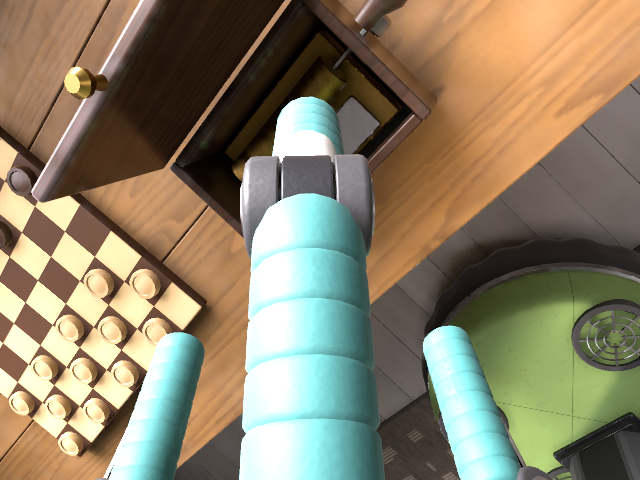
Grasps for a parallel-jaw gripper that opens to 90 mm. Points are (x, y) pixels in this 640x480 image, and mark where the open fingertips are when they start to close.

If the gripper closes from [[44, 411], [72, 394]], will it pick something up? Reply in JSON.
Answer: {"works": true}

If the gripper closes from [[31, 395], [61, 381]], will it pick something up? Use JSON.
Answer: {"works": false, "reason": "misses"}

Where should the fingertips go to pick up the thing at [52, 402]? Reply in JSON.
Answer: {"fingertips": [[44, 389], [75, 420]]}

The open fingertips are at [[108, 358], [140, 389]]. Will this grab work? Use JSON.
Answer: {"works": true}

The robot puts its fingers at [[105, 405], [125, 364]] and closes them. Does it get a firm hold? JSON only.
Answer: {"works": false, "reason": "finger_hits_object"}

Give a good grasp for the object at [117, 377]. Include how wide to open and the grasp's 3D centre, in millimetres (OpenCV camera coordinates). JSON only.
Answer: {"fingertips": [[109, 355], [144, 388]], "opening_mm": 51, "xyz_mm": [-204, 140, 539]}

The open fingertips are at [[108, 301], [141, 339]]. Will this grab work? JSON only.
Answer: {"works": false, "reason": "slips"}

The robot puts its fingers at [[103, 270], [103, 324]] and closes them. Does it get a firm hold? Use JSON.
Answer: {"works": false, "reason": "finger_hits_object"}

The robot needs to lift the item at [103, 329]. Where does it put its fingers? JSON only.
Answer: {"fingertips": [[97, 309], [131, 346]]}

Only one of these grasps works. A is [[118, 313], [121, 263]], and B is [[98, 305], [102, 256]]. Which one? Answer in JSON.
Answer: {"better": "B", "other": "slips"}

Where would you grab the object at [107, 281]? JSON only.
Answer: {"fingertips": [[85, 260], [117, 302]]}

